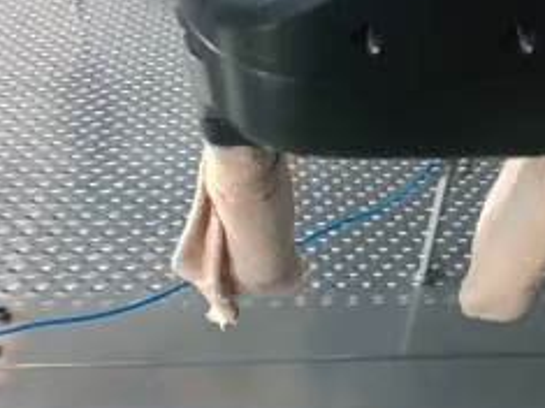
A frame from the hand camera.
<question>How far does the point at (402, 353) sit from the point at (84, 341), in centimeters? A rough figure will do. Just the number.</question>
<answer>22</answer>
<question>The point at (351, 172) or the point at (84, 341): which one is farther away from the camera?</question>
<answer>point at (351, 172)</answer>
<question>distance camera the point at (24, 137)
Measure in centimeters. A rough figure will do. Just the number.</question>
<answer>67</answer>
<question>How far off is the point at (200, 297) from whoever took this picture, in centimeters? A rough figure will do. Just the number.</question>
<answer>53</answer>
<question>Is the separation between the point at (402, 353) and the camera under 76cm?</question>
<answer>yes</answer>
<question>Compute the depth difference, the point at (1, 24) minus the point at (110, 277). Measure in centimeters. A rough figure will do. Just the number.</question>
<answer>29</answer>
